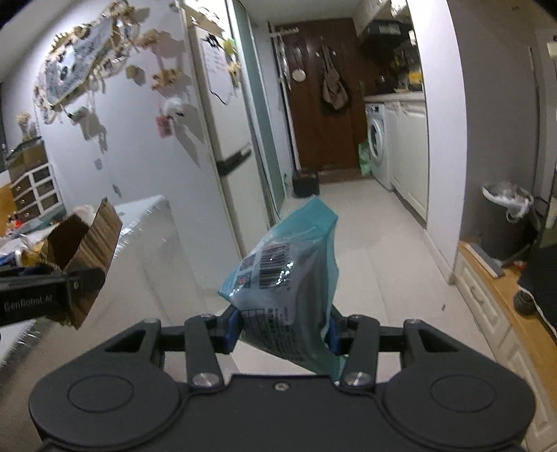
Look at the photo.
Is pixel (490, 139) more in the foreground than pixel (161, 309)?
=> no
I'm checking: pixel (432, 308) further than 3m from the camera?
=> no
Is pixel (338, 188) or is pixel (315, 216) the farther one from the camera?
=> pixel (338, 188)
